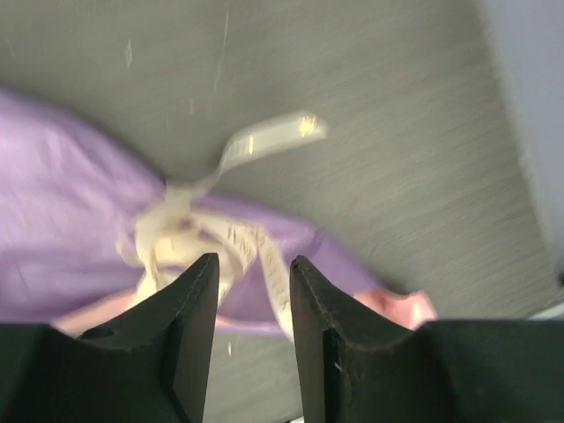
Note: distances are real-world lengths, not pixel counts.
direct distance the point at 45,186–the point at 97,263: 7 centimetres
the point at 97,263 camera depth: 32 centimetres
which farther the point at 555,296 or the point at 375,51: The point at 555,296
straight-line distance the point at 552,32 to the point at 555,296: 27 centimetres
